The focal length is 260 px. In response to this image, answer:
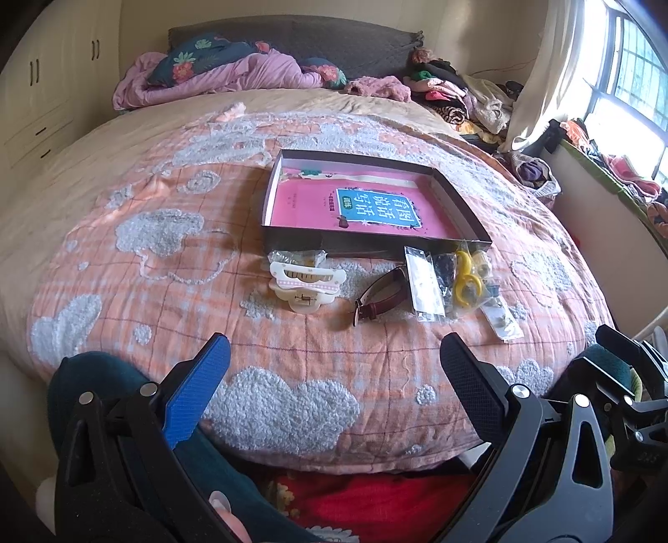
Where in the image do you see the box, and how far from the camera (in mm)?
(368, 247), 292 mm

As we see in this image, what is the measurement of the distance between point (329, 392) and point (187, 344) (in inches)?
5.42

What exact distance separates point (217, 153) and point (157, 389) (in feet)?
1.74

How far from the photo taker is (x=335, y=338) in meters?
0.23

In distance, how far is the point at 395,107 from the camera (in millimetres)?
1138

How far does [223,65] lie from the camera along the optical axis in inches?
41.33

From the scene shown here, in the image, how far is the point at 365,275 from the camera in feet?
0.97

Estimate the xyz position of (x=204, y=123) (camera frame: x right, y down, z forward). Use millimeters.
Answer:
(-390, -434, 623)

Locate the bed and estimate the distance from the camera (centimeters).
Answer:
(167, 234), 28.7 centimeters

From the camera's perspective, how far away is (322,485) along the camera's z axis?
0.777ft

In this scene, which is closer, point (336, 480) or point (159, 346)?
point (159, 346)

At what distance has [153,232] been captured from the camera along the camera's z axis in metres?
0.29

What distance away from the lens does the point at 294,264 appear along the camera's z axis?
0.26 m

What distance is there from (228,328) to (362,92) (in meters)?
1.50

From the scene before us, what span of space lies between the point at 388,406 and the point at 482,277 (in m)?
0.20

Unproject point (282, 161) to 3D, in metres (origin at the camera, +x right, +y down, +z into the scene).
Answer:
(-0.091, -0.187, 0.428)

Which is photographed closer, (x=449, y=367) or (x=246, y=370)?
(x=449, y=367)

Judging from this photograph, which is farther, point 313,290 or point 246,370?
point 313,290

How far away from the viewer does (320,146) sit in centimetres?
54.2
